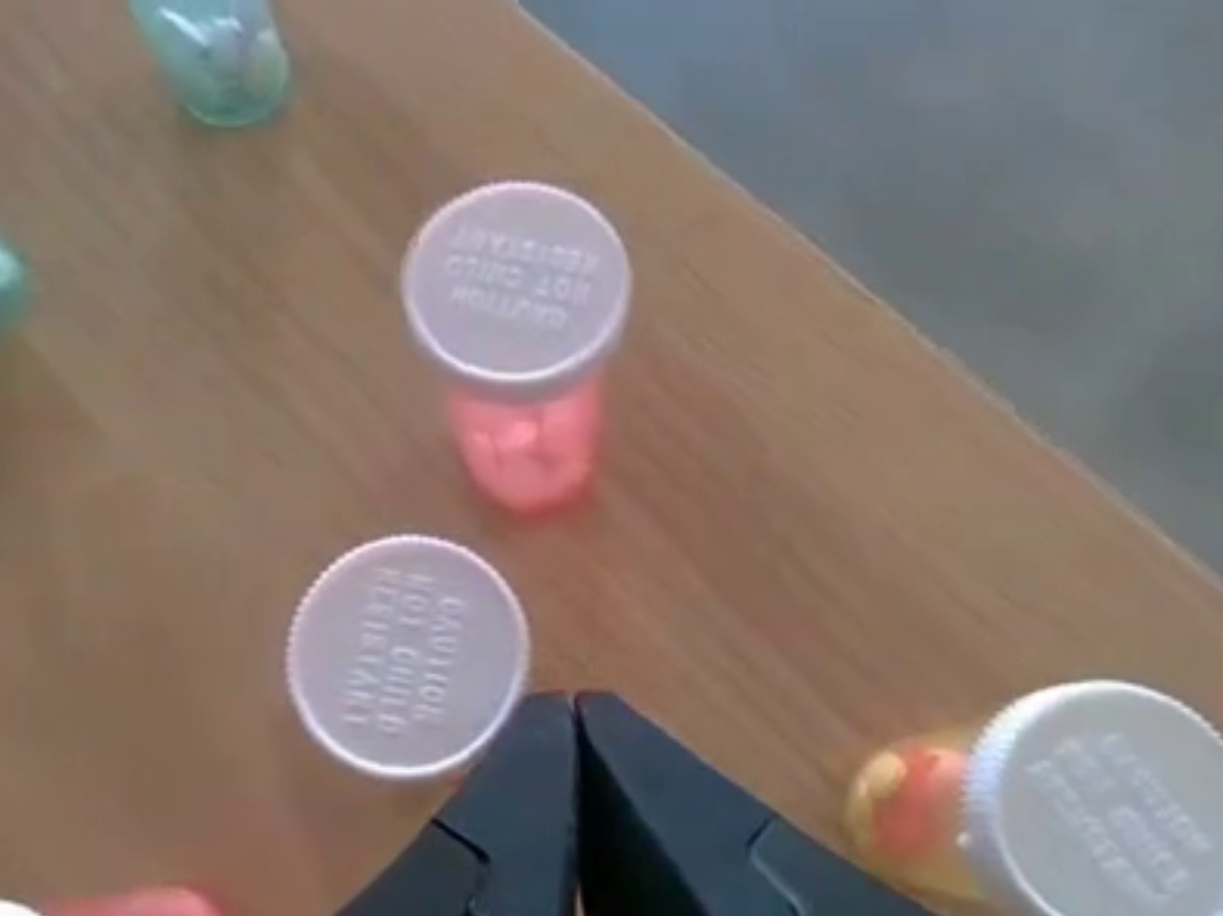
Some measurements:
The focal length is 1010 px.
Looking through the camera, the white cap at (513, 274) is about 4.6 in away.
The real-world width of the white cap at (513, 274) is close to 1.0 in.
